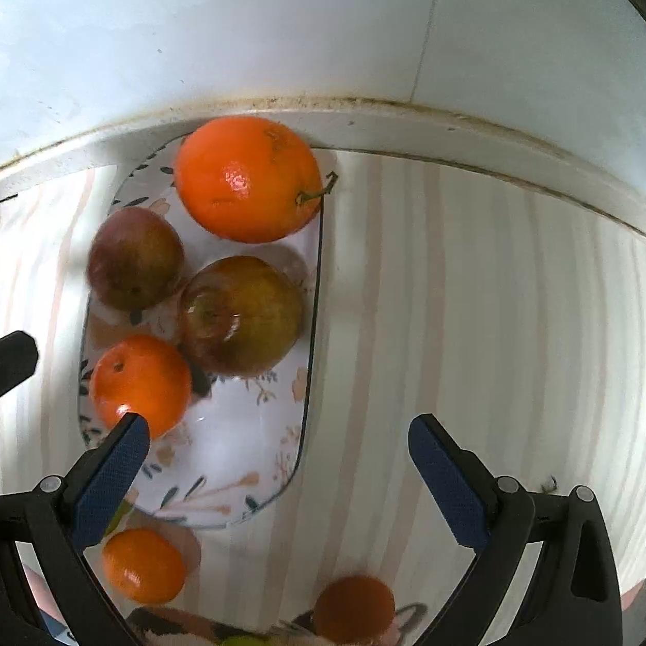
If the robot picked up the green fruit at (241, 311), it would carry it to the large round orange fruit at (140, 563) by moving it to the left in the frame.
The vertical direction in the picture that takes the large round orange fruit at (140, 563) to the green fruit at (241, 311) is up.
